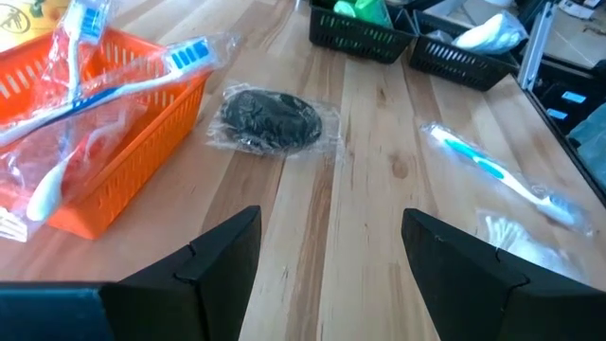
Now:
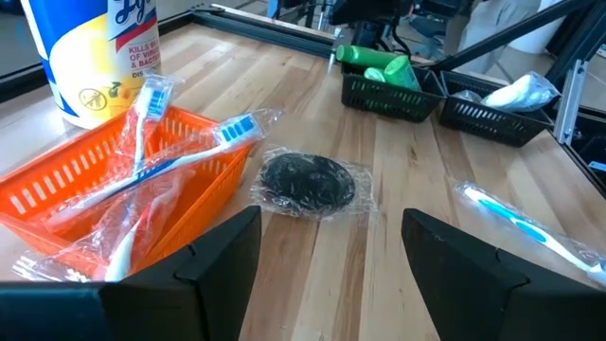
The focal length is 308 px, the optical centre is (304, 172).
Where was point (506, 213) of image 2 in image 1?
[469, 152]
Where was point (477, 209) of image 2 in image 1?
[443, 149]
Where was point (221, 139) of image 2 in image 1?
[171, 66]
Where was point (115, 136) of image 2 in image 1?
[40, 60]
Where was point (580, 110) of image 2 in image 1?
[544, 57]
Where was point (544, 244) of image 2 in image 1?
[501, 181]
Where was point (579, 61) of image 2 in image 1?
[548, 3]
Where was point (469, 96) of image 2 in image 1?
[440, 36]
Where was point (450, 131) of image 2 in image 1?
[419, 73]
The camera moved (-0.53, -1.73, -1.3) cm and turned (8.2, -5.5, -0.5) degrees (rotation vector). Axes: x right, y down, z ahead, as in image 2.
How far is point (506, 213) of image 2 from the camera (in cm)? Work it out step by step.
In image 1: (469, 152)
Lens distortion: small
With the camera's turn undone = (469, 152) rotated by (-8.2, 5.5, 0.5) degrees = (510, 198)
Disparity in y = 198 - 213 = -15 px
Pixels from centre = 198 - 172 = 26 px
Depth = (focal length × move down - pixels from centre × move ahead) / disparity = (308 × (-1.73) - 26 × (-1.3)) / (-15) = (-532.84 - (-33.8)) / (-15) = -499.04 / (-15) = 33.3 cm
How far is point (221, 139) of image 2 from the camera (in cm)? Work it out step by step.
In image 1: (171, 66)
Lens distortion: small
With the camera's turn undone = (171, 66) rotated by (-8.2, 5.5, 0.5) degrees = (210, 115)
Disparity in y = 115 - 139 = -24 px
Pixels from centre = 115 - 172 = -57 px
Depth = (focal length × move down - pixels from centre × move ahead) / disparity = (308 × (-1.73) - (-57) × (-1.3)) / (-24) = (-532.84 - 74.1) / (-24) = -606.94 / (-24) = 25.3 cm
